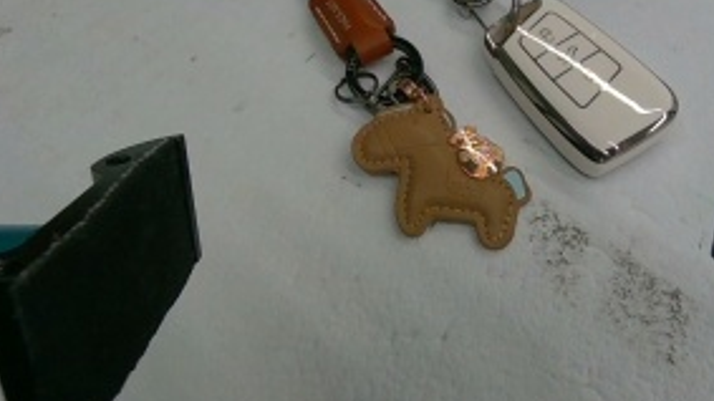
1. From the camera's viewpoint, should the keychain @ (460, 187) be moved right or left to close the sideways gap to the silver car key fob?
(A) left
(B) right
B
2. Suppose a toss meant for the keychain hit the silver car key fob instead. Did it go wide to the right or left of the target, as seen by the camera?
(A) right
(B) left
A
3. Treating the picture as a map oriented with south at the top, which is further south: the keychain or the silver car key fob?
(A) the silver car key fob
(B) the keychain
A
